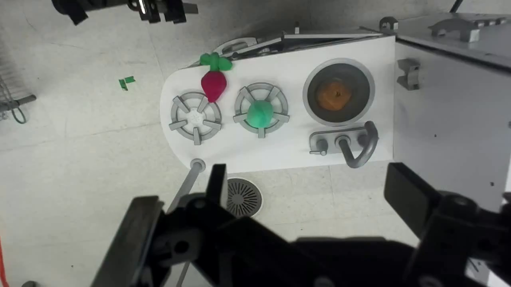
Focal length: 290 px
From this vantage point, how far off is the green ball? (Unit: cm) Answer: 64.6
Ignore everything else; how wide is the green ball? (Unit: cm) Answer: 5.6
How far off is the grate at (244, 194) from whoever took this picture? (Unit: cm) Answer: 136.2
